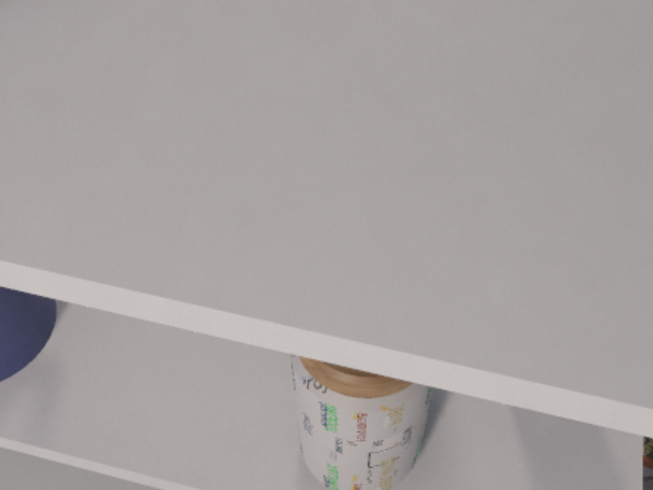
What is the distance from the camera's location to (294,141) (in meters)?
0.251

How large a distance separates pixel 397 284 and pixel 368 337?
2.0 centimetres

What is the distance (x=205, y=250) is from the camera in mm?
222

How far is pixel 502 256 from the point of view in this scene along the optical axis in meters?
0.219

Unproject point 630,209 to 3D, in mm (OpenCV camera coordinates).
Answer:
(99, -12, 230)

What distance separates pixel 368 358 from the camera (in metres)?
0.206

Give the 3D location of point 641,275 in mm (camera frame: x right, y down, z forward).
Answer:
(96, 9, 213)

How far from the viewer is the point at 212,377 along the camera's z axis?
1.266 feet

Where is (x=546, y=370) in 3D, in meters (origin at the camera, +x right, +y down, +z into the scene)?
(0.060, 0.034, 0.194)

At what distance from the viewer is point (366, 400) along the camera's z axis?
0.875 ft

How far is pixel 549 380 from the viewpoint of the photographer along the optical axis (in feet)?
0.631

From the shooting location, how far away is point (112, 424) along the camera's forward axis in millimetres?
371

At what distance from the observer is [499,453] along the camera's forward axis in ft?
1.168
